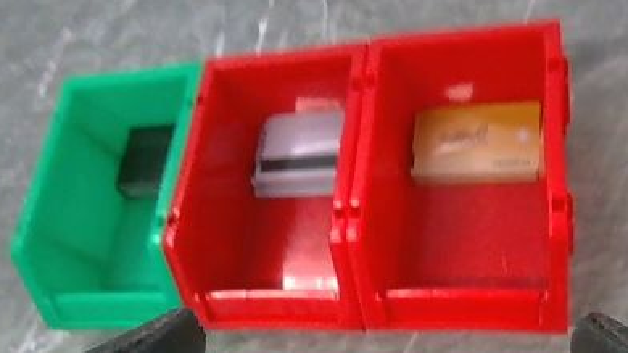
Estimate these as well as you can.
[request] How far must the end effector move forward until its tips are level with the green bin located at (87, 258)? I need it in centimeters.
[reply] Close to 21.2 cm.
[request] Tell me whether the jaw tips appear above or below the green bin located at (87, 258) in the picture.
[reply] In the picture, the jaw tips are below the green bin located at (87, 258).
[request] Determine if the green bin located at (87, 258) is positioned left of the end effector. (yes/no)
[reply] Yes.
